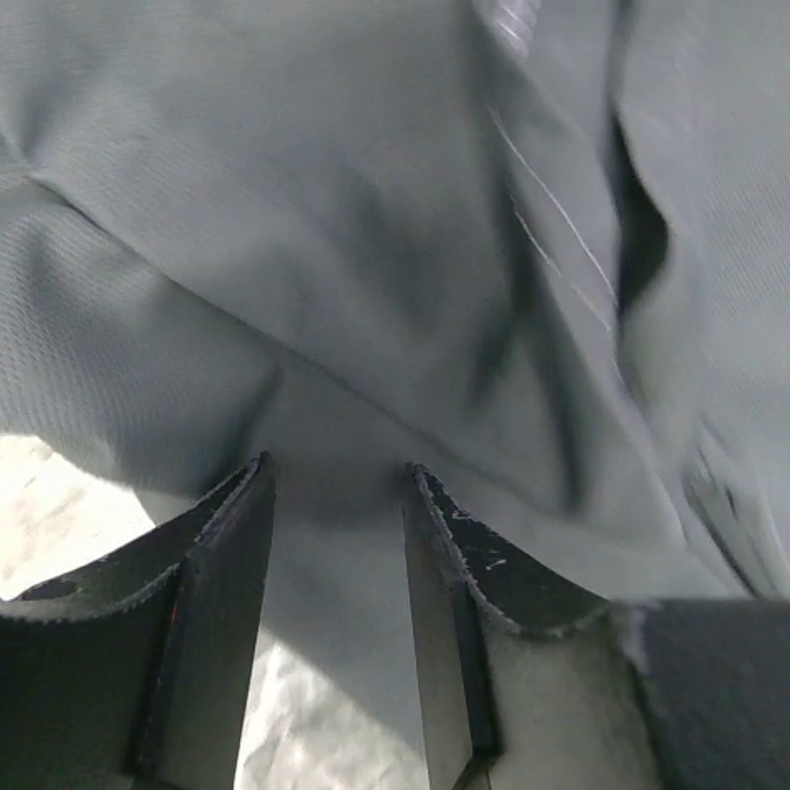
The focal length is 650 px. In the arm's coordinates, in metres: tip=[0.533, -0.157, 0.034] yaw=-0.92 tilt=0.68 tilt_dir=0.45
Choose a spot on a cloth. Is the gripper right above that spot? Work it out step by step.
Cloth: pixel (547, 250)
Spot straight below the gripper: (334, 466)
Gap right in the picture ≈ 0.049 m
Gap up in the picture ≈ 0.052 m
Picture right, in the arm's axes = (cos(yaw), sin(yaw)) = (cos(-0.92), sin(-0.92)) = (0.606, -0.796)
Picture up, in the arm's axes = (-sin(yaw), cos(yaw)) = (0.796, 0.606)
Move = gap right × picture right + gap up × picture up = 0.049 × (0.606, -0.796) + 0.052 × (0.796, 0.606) = (0.071, -0.007) m
New position = tip + move = (0.533, -0.157) + (0.071, -0.007) = (0.604, -0.164) m
Length of the move = √(0.071² + (-0.007)²) = 0.071 m
Lined up (within 0.02 m)? 0.071 ≥ 0.02, so no
